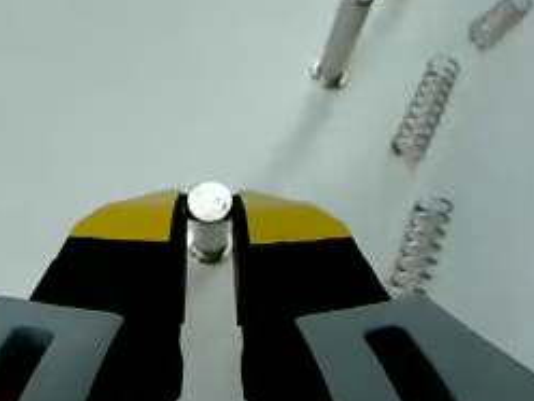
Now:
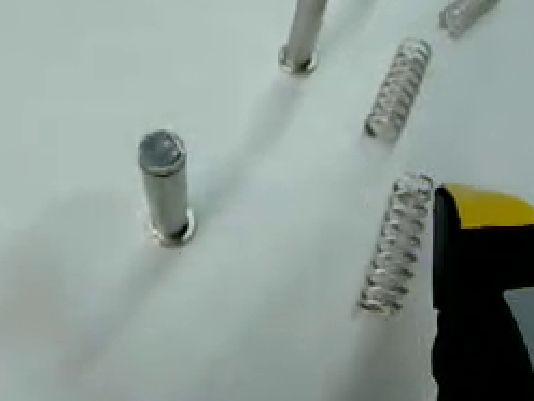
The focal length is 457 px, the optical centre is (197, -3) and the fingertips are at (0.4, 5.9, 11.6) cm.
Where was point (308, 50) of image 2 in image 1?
[341, 68]
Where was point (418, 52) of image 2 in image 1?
[446, 71]
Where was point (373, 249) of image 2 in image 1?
[394, 268]
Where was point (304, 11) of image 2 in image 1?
[339, 35]
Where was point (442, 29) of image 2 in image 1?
[470, 42]
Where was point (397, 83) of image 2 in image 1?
[425, 103]
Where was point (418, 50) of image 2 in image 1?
[446, 69]
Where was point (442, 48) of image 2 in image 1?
[469, 63]
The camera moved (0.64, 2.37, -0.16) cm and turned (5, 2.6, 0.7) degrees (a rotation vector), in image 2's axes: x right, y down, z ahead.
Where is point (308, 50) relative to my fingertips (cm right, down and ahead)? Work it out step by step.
In image 1: (341, 68)
Lens distortion: small
Without the rotation = (341, 68) rotated by (-5, -2.6, -0.7) degrees = (322, 107)
Shift in y = 107 − 50 = 57 px
Pixels from centre = 107 − (-3) = 110 px
Depth = (focal length × move down − pixels from centre × move ahead) ÷ shift = (457 × 2.37 − 110 × (-0.16)) ÷ 57 = (1083.09 − (-17.6)) ÷ 57 = 1100.69 ÷ 57 = 19.3 cm
Right of the camera = (x − centre x) × depth ÷ focal length = (308 − 197) × 19.3 ÷ 457 = 4.7 cm
Down from the camera = (y − centre y) × depth ÷ focal length = (50 − (-3)) × 19.3 ÷ 457 = 2.2 cm
Offset = (right, down, depth) − fingertips = (4.7, 2.2, 19.3) − (0.4, 5.9, 11.6) = (4.3, -3.7, 7.7) cm
Would the fingertips close on that exact spot? no
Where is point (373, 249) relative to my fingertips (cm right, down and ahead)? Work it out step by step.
In image 1: (394, 268)
Lens distortion: too large to triangulate
Estimated depth ≈ 13.4 cm
Right of the camera ≈ 6.2 cm
Down from the camera ≈ 8.8 cm
Offset = (right, down, depth) − fingertips = (6.2, 8.8, 13.4) − (0.4, 5.9, 11.6) = (5.8, 2.9, 1.8) cm
Would the fingertips close on that exact spot? no
